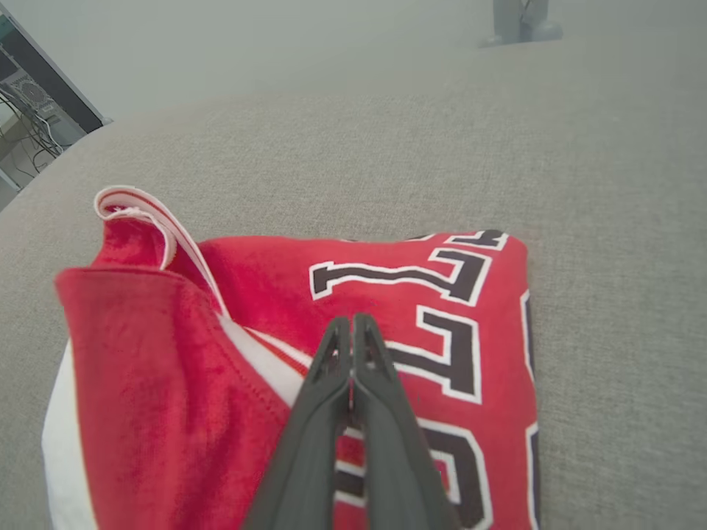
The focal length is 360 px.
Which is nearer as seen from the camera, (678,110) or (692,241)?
(692,241)

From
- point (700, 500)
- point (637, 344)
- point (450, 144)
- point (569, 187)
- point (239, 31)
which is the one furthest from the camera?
point (239, 31)

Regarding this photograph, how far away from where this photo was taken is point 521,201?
0.556 ft

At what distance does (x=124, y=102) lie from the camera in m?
0.817

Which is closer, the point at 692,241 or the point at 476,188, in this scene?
the point at 692,241

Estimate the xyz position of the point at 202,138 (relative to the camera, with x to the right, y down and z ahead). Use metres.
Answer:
(-0.144, -0.121, 0.339)

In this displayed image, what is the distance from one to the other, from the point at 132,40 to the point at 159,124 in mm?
429

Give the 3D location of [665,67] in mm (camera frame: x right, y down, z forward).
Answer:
(177, -113, 200)

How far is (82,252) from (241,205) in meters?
0.151

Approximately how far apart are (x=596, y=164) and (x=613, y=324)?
0.084 meters

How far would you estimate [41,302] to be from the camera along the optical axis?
0.262 metres

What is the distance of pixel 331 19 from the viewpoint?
560mm

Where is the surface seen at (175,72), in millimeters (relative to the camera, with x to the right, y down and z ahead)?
(-363, -393, 716)

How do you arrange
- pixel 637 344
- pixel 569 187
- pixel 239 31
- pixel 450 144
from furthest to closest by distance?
1. pixel 239 31
2. pixel 450 144
3. pixel 569 187
4. pixel 637 344

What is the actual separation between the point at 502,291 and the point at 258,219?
15.7cm

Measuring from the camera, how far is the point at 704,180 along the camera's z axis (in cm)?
14.8

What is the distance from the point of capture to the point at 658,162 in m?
0.160

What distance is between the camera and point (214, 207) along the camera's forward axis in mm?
250

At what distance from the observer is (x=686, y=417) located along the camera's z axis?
10.5 centimetres

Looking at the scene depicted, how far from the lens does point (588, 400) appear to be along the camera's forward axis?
4.54 inches

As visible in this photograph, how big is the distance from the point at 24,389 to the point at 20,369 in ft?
0.069

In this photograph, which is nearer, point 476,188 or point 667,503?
point 667,503

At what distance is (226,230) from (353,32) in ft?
1.616
